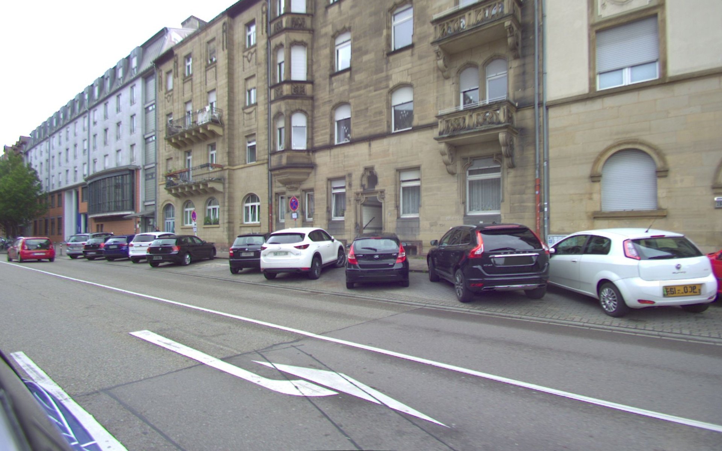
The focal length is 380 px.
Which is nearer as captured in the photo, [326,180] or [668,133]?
[668,133]

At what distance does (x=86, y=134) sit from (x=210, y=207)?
1162 inches

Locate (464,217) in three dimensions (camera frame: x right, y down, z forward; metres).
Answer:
(4.22, -0.26, 14.57)

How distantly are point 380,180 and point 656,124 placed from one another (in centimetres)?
986

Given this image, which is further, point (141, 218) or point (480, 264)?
point (141, 218)

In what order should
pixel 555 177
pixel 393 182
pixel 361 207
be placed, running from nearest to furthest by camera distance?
pixel 555 177, pixel 393 182, pixel 361 207

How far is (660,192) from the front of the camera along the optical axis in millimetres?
10808

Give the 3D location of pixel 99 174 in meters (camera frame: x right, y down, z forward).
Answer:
(-25.41, -4.75, 37.24)

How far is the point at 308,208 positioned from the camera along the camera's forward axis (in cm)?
2087

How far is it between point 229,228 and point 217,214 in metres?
1.98

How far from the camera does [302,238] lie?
1201 centimetres

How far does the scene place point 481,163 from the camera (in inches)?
568

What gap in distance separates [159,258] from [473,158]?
1423 centimetres

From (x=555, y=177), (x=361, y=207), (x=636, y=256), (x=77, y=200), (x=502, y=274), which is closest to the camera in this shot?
(x=636, y=256)

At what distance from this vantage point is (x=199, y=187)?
83.9 ft

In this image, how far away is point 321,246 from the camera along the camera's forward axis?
12.8 m

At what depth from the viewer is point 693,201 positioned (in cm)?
1033

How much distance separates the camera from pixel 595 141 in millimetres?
11836

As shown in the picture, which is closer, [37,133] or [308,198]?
[308,198]

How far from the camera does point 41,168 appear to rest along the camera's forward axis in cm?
5925

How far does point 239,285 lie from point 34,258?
16465 mm

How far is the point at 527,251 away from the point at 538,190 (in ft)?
20.8

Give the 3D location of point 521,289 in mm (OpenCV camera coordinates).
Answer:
(3255, 1240, 7369)
